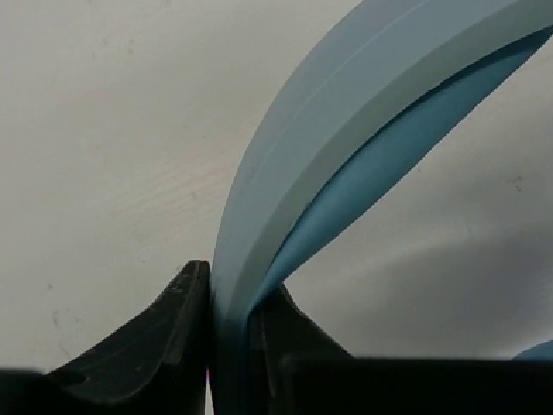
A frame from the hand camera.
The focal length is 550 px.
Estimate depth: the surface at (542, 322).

approximately 32.5 cm

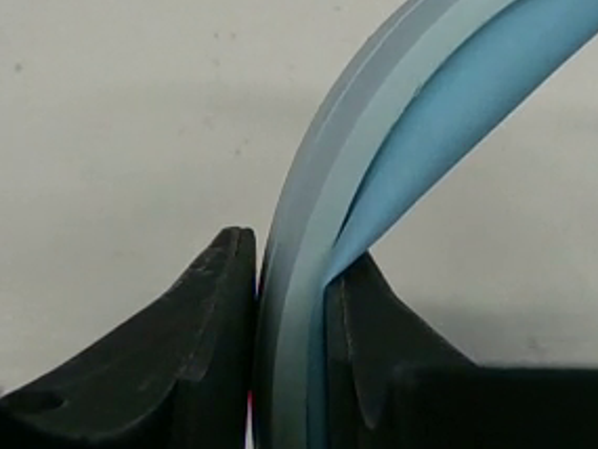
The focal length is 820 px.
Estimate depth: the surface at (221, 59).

approximately 36.3 cm

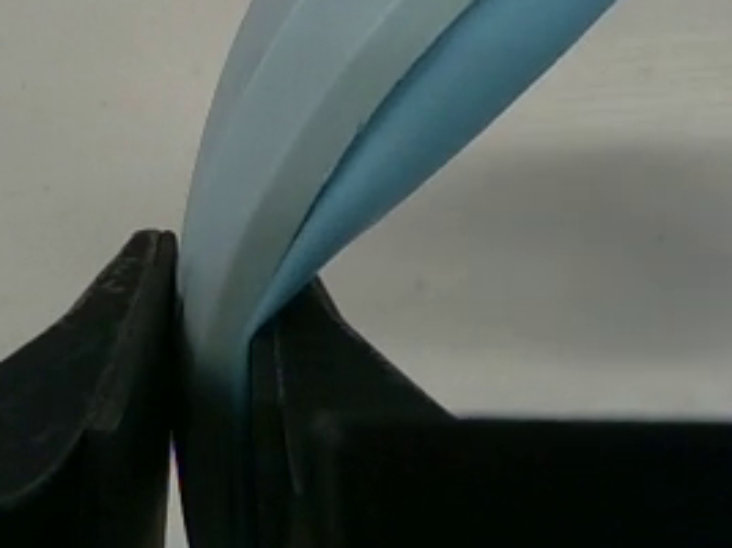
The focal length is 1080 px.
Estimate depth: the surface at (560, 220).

approximately 40.1 cm

